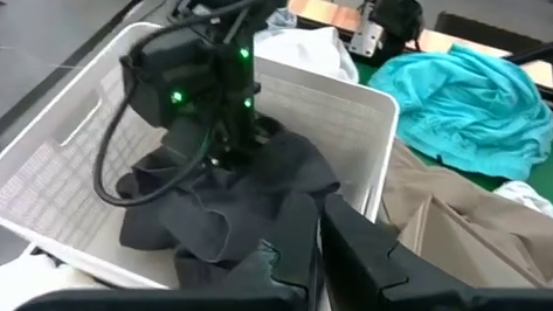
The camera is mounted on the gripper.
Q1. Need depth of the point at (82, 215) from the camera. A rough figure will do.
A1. Relative to the camera, the point at (82, 215) sits at a depth of 51 cm.

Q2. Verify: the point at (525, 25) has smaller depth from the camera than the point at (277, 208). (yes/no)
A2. No.

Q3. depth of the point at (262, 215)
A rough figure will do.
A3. From the lens, the point at (262, 215) is about 41 cm away.

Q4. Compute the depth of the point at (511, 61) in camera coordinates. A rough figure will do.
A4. The z-distance from the camera to the point at (511, 61) is 68 cm.

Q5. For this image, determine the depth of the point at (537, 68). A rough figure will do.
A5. Along the camera's viewing axis, the point at (537, 68) is 82 cm out.

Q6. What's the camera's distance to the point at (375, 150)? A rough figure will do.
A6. From where the picture was taken, the point at (375, 150) is about 47 cm away.

